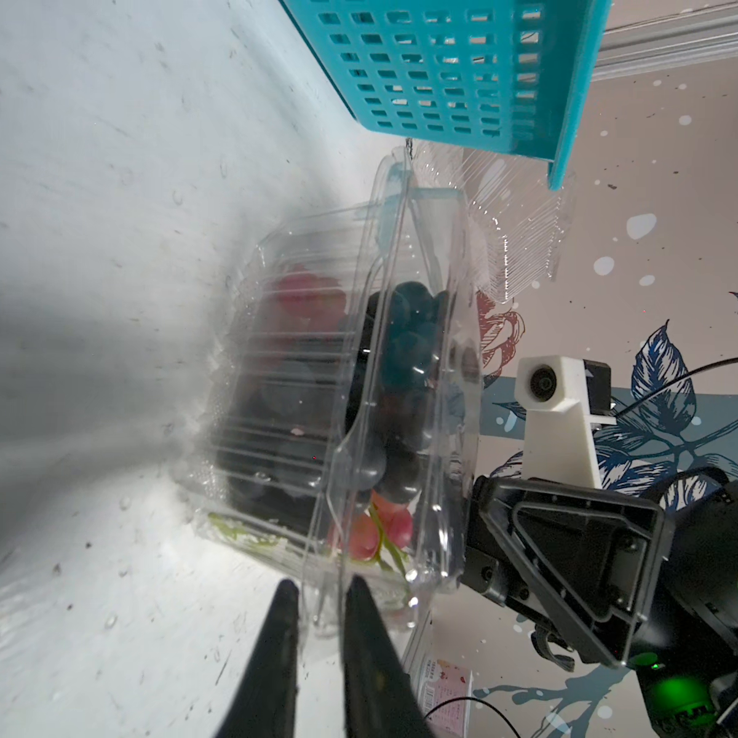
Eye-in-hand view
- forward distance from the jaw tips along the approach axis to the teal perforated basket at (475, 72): 13 centimeters
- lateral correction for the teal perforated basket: Right by 6 centimeters
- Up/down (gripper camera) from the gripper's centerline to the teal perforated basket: Up
